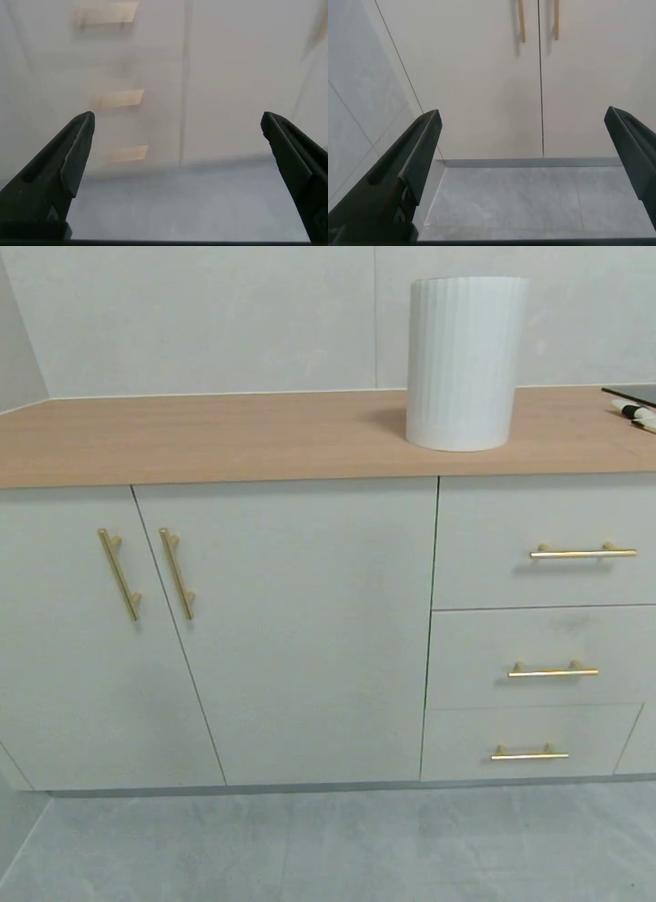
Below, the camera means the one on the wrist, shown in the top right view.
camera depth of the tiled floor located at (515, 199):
33.6 inches
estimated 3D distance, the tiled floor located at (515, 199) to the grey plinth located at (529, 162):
6.8 inches
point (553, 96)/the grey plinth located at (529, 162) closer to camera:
point (553, 96)
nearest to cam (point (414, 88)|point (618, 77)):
point (618, 77)
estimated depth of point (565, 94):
26.5 inches
